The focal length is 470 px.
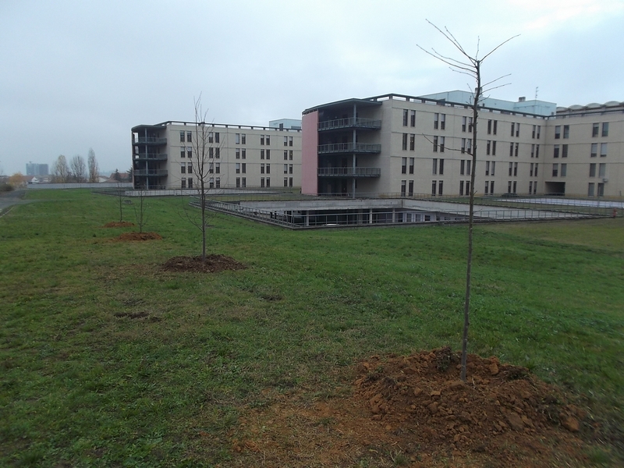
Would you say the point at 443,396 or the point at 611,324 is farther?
the point at 611,324

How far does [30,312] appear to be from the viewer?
8.51 m

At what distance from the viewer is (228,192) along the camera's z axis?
72000 mm

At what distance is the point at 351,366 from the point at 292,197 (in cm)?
4729

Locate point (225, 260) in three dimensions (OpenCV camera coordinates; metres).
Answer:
(-2.40, 0.75, 13.12)

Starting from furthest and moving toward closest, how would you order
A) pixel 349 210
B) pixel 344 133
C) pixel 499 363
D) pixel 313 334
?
pixel 344 133 → pixel 349 210 → pixel 313 334 → pixel 499 363

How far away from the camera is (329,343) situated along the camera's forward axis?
718 cm

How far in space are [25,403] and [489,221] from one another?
3336 centimetres

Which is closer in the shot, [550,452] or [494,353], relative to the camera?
[550,452]

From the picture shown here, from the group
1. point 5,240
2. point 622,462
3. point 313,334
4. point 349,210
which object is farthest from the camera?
point 349,210

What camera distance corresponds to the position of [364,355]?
22.1ft

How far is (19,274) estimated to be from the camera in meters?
11.5

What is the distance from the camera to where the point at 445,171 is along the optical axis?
2418 inches

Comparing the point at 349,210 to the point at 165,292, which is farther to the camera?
the point at 349,210

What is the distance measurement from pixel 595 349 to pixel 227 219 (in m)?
25.8

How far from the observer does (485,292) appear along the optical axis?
11.3 metres

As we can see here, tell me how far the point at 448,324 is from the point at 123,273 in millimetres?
8025

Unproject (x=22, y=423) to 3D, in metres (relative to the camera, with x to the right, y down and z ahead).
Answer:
(-2.95, 1.92, 4.78)

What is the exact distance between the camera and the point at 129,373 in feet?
19.9

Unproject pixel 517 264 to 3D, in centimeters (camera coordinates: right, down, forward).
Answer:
(748, 112, 1712)

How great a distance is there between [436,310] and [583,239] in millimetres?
21302

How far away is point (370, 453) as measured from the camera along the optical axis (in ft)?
14.3

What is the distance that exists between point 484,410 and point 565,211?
130 feet
